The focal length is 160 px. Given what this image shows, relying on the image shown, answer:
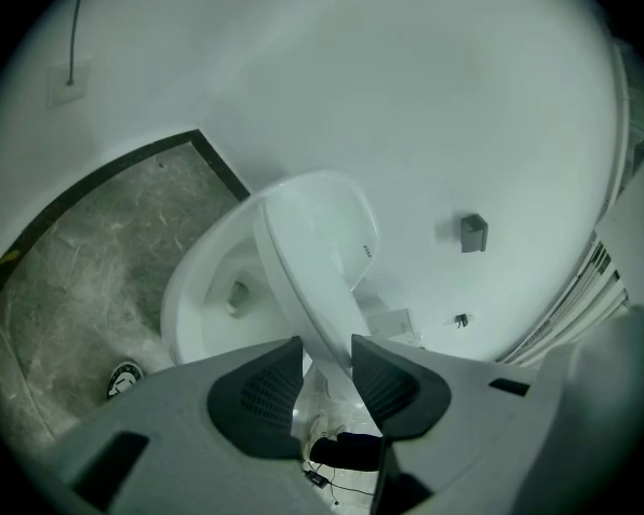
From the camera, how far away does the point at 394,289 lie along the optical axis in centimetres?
111.7

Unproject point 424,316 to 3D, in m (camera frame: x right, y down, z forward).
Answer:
(0.944, 0.552, 1.323)

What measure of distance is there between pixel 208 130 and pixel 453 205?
1.212 meters

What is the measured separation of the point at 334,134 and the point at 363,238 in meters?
0.424

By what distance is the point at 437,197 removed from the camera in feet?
2.062

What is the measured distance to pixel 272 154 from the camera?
0.633 m

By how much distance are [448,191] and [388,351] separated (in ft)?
2.707

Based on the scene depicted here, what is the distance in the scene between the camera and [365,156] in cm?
58.2

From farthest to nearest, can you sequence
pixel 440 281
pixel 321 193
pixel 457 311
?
pixel 457 311 > pixel 440 281 > pixel 321 193

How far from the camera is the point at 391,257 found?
91.6 cm

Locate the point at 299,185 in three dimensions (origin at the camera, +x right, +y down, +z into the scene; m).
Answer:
(-0.057, -0.187, 0.399)

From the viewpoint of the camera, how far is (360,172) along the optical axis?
2.074 ft

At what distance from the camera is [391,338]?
937 mm

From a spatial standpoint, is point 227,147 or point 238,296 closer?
point 238,296

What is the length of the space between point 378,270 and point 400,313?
33.3 cm

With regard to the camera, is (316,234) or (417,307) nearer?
(316,234)

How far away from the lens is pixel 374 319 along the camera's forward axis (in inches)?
41.77
